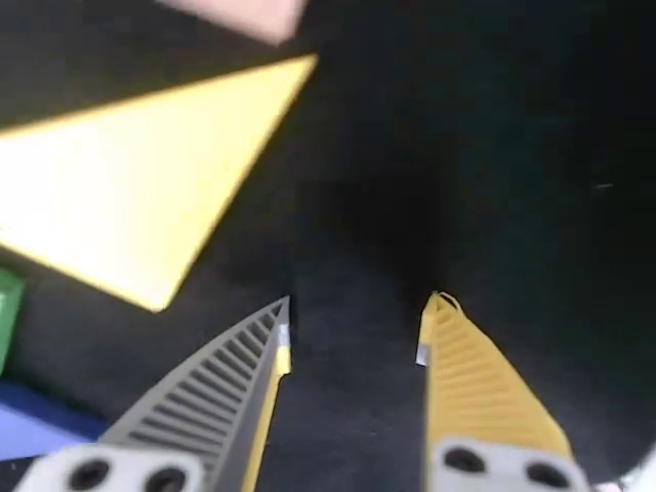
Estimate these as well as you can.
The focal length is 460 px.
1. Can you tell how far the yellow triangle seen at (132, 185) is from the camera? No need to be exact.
12 centimetres
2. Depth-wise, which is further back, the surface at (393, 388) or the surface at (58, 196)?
the surface at (393, 388)
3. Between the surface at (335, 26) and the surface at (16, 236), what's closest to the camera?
the surface at (335, 26)
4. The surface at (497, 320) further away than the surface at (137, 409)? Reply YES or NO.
YES
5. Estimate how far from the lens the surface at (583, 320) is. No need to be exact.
14 centimetres
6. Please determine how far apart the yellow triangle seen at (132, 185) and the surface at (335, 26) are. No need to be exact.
6 centimetres
